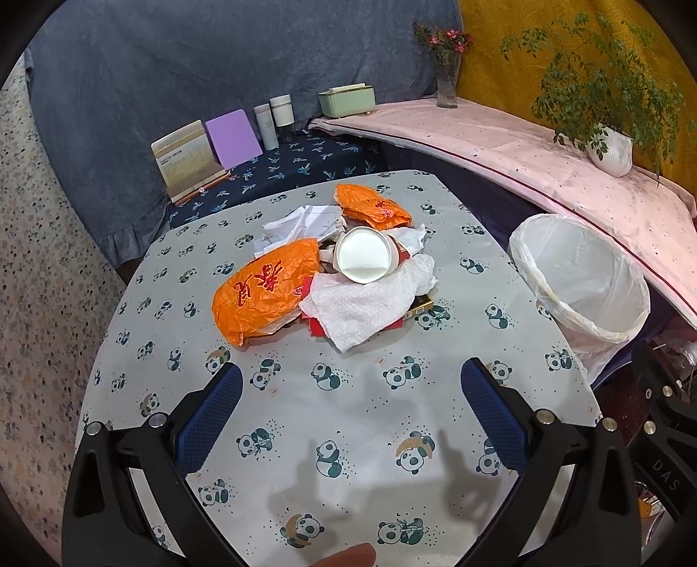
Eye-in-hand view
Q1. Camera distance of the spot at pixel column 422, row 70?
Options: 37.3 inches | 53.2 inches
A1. 37.3 inches

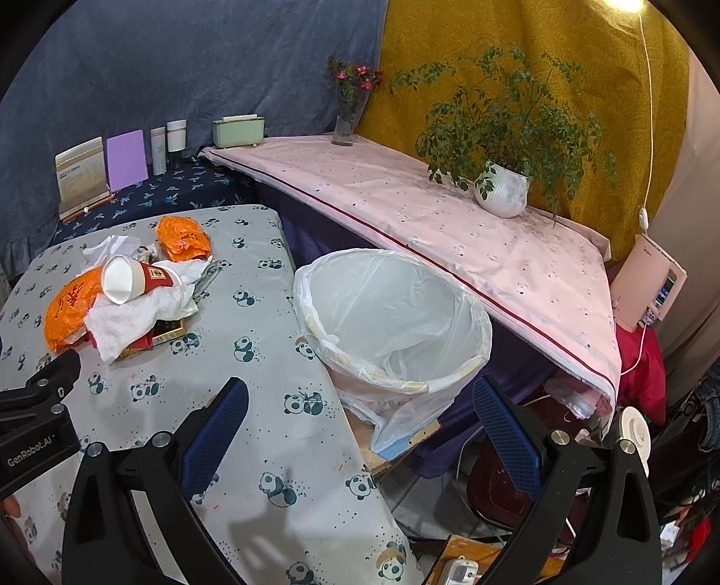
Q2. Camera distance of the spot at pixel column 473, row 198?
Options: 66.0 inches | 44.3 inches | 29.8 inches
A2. 29.8 inches

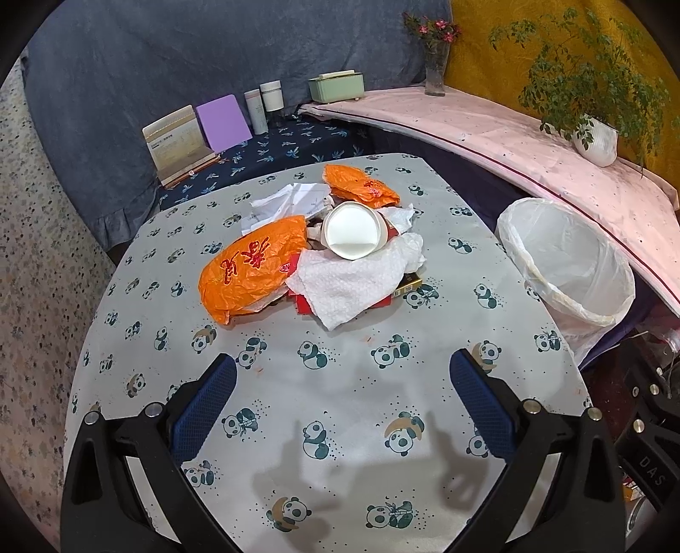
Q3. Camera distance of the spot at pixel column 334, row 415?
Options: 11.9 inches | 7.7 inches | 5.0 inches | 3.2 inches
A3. 7.7 inches

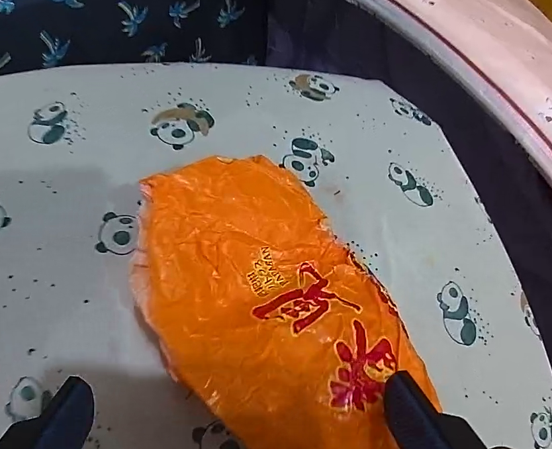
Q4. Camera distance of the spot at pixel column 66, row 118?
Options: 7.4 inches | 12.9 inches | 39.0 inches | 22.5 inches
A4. 7.4 inches

